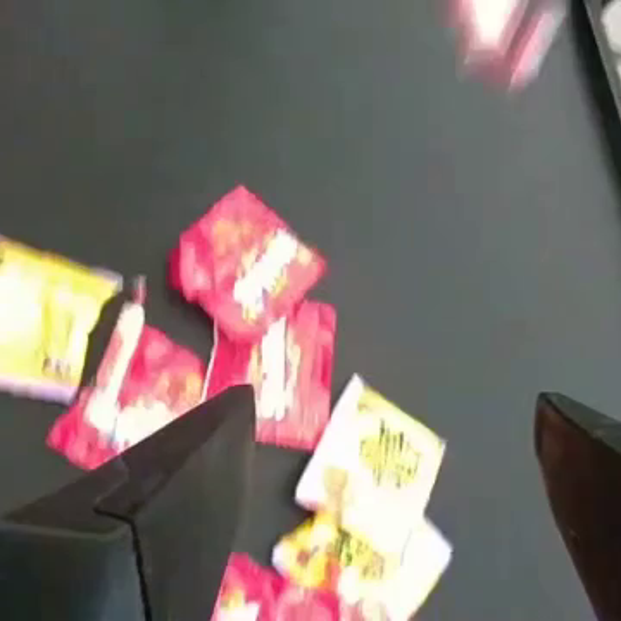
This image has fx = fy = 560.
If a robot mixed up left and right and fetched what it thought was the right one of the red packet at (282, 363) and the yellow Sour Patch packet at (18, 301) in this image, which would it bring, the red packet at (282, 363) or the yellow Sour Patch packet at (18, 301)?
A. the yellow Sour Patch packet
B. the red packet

A. the yellow Sour Patch packet

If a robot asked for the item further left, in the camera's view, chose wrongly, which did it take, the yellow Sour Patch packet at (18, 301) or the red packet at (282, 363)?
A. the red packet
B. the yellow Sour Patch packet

A. the red packet

